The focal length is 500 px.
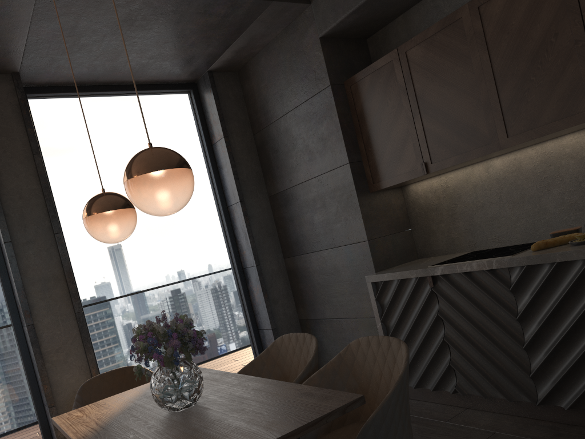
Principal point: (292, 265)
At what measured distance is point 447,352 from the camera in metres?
3.33

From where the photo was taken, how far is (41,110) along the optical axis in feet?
13.2

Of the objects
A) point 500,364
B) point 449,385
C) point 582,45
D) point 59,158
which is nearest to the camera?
point 582,45

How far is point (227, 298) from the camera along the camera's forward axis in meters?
4.74

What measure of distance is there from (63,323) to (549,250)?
10.7 ft

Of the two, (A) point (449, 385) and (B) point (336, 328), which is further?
(B) point (336, 328)

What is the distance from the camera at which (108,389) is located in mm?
3001

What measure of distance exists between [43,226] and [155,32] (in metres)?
1.62

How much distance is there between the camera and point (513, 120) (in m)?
2.84

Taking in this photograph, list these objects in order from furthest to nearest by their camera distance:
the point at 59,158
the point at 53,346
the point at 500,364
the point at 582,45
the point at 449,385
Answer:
the point at 59,158, the point at 53,346, the point at 449,385, the point at 500,364, the point at 582,45

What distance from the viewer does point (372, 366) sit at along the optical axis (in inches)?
86.9

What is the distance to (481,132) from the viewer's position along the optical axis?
3.02 meters

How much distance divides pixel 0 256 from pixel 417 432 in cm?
318

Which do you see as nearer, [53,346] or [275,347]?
[275,347]

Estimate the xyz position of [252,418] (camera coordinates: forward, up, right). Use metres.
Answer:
(1.72, -0.52, -0.14)

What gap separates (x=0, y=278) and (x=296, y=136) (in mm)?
2532

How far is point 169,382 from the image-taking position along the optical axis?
1.97m

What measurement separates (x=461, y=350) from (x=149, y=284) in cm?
260

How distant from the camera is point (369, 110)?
3.70m

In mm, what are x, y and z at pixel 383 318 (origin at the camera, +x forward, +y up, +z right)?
(3714, -389, 667)

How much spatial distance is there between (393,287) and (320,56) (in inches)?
71.1

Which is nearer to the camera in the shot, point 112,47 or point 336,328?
point 112,47

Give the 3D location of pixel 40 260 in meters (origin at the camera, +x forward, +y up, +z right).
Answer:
(3.66, 0.04, -1.83)
